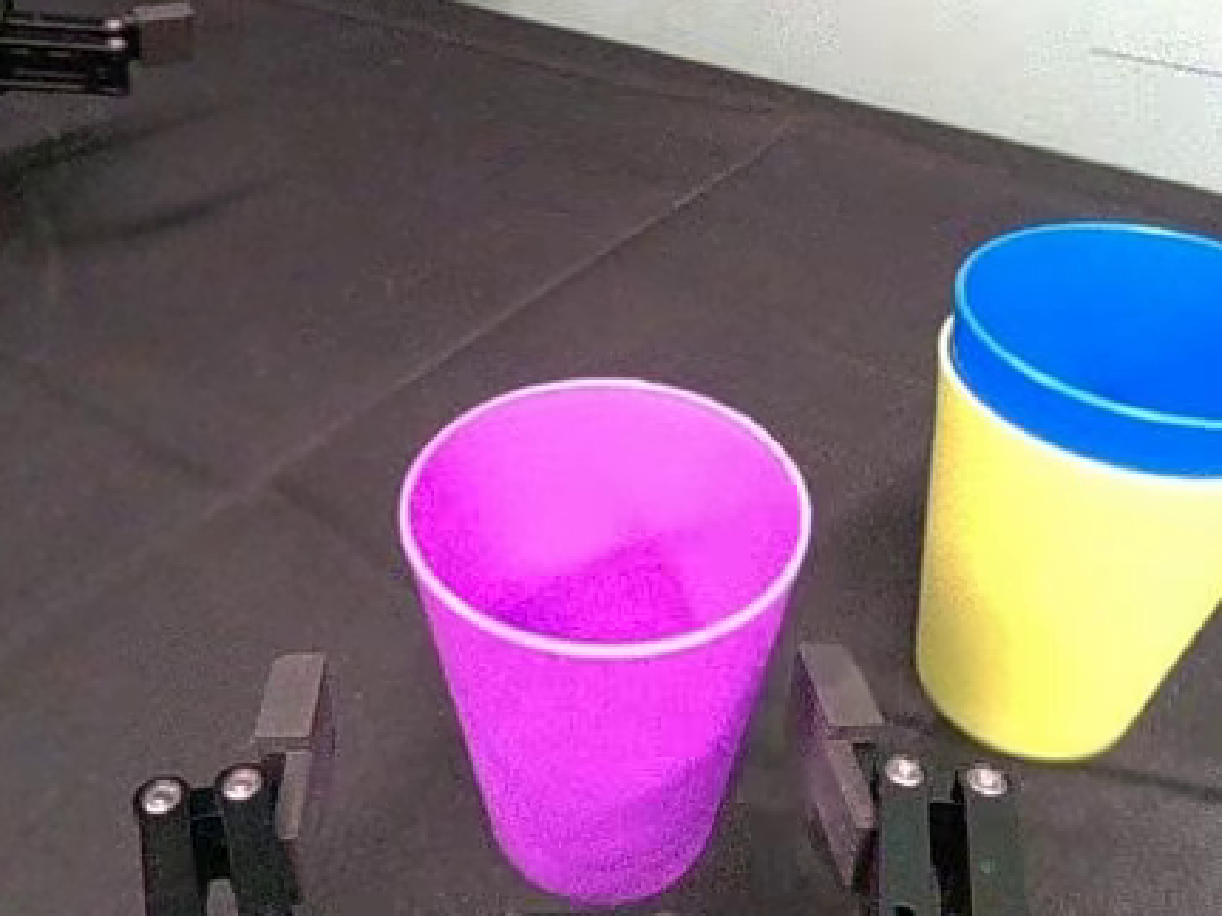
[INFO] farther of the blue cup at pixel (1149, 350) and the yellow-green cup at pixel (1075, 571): the blue cup
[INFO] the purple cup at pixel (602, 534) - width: 5.5 centimetres
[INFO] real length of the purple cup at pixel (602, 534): 8.9 centimetres
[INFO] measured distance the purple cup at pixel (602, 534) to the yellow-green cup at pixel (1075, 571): 8.2 centimetres
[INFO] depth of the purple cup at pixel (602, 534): 21.6 centimetres
